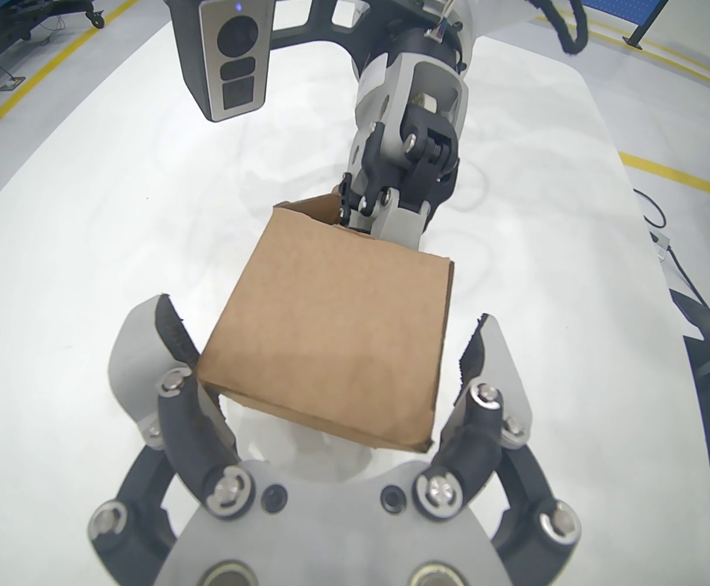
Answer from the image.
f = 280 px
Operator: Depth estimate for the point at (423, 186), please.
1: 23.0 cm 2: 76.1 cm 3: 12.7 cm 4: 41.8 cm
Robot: 3
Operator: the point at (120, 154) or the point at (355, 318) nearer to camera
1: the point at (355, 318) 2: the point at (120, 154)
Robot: 1
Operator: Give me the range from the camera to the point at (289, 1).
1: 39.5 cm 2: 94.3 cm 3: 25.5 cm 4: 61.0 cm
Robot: 1
